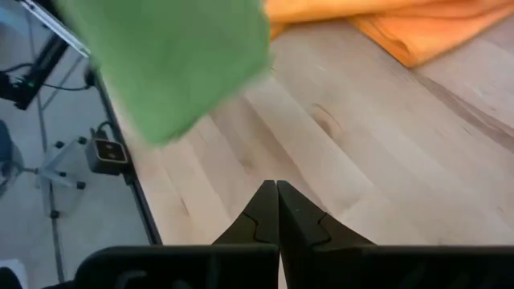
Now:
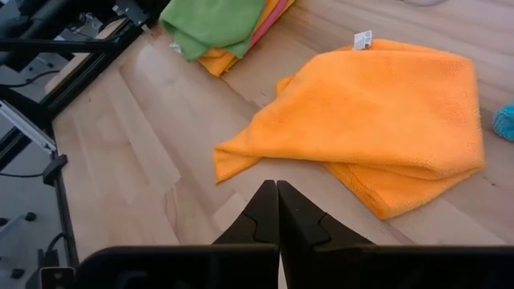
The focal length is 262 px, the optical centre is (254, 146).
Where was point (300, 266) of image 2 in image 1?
on the gripper
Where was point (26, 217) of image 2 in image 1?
[78, 141]
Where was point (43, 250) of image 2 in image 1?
[94, 130]
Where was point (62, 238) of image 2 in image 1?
[108, 125]
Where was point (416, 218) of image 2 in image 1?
[446, 63]
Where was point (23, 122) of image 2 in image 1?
[57, 25]
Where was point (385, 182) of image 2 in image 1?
[416, 28]
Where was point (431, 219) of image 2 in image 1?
[463, 61]
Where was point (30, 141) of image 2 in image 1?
[67, 49]
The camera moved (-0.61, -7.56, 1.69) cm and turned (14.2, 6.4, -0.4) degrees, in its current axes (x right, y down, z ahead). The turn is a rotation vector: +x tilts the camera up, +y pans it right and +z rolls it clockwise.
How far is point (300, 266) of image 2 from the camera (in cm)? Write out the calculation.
In image 1: it moves with the camera, so can't triangulate
Depth by eye: about 7.1 cm
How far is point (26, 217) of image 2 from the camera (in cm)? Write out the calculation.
In image 1: (78, 141)
Lens distortion: small
Without the rotation = (78, 141) rotated by (-14.2, -6.4, 0.4) degrees = (26, 208)
Disparity in y = 208 - 217 = -9 px, too small to triangulate
Depth by eye: about 189.6 cm
